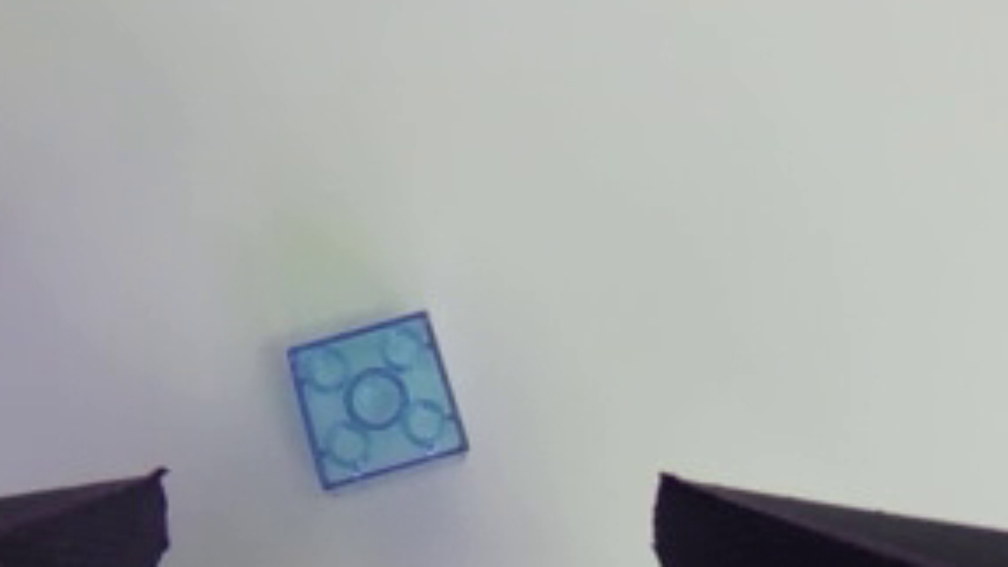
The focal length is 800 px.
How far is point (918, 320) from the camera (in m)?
0.19
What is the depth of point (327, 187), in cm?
19.7
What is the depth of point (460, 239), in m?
0.19
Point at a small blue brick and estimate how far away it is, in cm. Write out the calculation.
Position in the image: (386, 425)
Endpoints: (305, 420), (446, 380)
Apparent span = √((446 - 305)² + (420 - 380)²) = 147 px
Physical span ≈ 3.0 cm
Depth = focal length · physical span / apparent span = 800 · 3.0 / 147 = 16.3 cm
